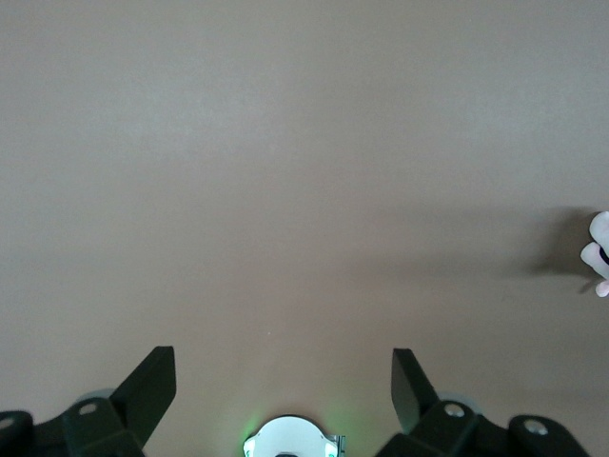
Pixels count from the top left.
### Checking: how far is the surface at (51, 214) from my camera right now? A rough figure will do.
From where the picture was taken, the surface at (51, 214) is about 0.65 meters away.

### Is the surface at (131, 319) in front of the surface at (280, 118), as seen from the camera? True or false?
False.

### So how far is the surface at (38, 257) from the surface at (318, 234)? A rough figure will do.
A straight line from the surface at (38, 257) to the surface at (318, 234) would be 0.51 meters long.

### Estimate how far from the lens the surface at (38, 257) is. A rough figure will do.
The range from the camera to the surface at (38, 257) is 0.67 meters.

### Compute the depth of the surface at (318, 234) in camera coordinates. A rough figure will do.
By my estimate, the surface at (318, 234) is 0.63 meters from the camera.

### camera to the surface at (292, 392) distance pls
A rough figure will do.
The range from the camera to the surface at (292, 392) is 0.70 meters.

